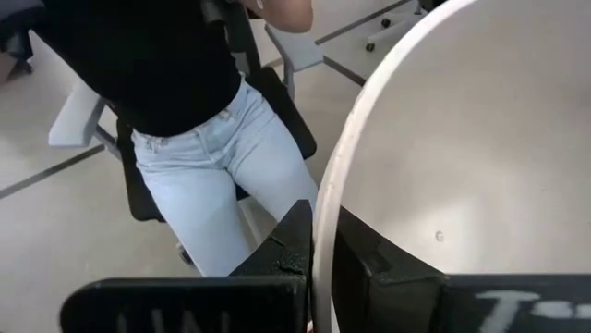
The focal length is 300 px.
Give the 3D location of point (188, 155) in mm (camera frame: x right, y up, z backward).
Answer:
(-246, 23, -720)

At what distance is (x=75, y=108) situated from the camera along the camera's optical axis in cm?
73.4

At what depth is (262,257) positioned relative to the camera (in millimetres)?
66

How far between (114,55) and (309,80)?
1.635 m

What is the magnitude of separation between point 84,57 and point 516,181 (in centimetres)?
64.3

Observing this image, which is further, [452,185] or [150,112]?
[150,112]

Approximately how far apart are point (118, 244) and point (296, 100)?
1.279 m

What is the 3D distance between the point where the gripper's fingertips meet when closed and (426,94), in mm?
61

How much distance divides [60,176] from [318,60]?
5.994 feet

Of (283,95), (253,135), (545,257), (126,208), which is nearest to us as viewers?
(545,257)

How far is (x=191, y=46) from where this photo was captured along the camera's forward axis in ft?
1.960

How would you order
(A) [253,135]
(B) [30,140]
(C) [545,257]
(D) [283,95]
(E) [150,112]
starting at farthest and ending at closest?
1. (B) [30,140]
2. (D) [283,95]
3. (A) [253,135]
4. (E) [150,112]
5. (C) [545,257]

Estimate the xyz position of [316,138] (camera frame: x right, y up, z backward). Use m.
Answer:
(0.135, 0.151, -1.694)

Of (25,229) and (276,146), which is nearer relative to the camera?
(276,146)

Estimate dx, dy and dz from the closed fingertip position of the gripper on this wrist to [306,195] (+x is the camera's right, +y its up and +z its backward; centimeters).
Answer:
(2.4, -5.7, -64.4)

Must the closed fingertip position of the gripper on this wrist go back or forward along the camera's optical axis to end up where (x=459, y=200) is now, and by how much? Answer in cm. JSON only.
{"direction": "forward", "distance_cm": 3.2}

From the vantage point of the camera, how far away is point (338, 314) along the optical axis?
8.2cm

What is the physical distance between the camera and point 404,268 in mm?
60

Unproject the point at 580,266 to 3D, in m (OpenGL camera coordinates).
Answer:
(0.130, -0.046, -0.135)

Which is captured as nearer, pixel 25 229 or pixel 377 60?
pixel 25 229

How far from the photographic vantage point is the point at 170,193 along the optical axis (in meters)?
0.721

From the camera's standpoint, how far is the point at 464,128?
129 mm

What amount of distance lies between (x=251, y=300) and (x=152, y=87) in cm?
65.6

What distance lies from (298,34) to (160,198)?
1.880 feet

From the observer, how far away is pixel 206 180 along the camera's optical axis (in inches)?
28.66

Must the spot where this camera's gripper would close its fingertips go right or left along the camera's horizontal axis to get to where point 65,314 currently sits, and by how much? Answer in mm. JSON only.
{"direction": "left", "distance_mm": 38}

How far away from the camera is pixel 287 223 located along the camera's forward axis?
8.5 cm
